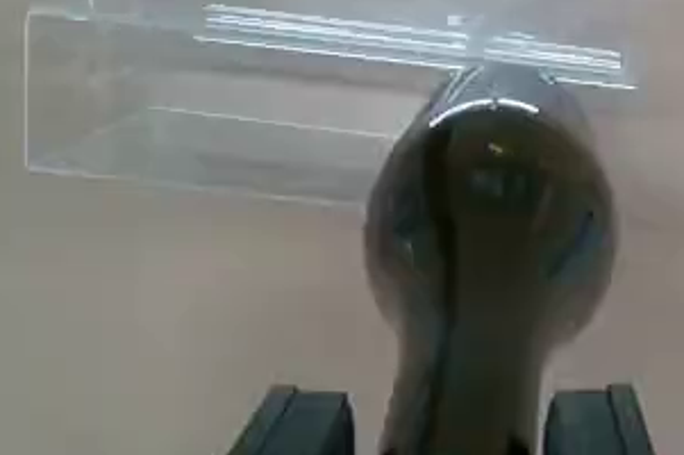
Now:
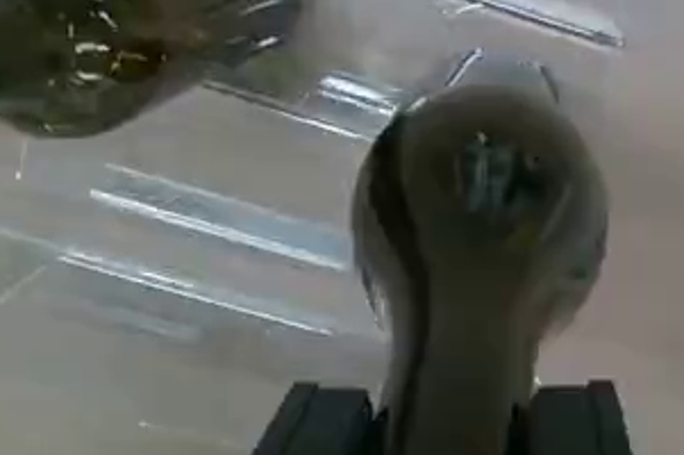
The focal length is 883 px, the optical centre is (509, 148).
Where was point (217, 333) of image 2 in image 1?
[307, 170]
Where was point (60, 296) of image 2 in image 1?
[152, 160]
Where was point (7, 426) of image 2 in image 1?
[124, 302]
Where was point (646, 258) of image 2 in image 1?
out of view
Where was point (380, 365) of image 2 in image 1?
hidden
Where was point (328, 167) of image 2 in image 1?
out of view
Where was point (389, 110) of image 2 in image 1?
out of view
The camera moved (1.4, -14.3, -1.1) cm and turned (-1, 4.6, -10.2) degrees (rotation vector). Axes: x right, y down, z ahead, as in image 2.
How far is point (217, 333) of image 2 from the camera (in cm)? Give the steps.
Same point in image 1: (307, 170)
Lens distortion: small
With the camera's turn undone = (307, 170) rotated by (1, -4.6, 10.2) degrees = (232, 112)
Disparity in y = 112 − 333 = -221 px
Pixels from centre = 112 − 148 = -36 px
Depth = (focal length × move down − pixels from centre × move ahead) ÷ disparity = (883 × (-14.3) − (-36) × (-1.1)) ÷ (-221) = (-12626.9 − 39.6) ÷ (-221) = -12666.5 ÷ (-221) = 57.3 cm
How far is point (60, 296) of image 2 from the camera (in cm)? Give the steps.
Same point in image 1: (152, 160)
Lens distortion: small
With the camera's turn undone = (152, 160) rotated by (1, -4.6, 10.2) degrees = (72, 73)
Disparity in y = 73 − 296 = -223 px
Pixels from centre = 73 − 148 = -75 px
Depth = (focal length × move down − pixels from centre × move ahead) ÷ disparity = (883 × (-14.3) − (-75) × (-1.1)) ÷ (-223) = (-12626.9 − 82.5) ÷ (-223) = -12709.4 ÷ (-223) = 57.0 cm
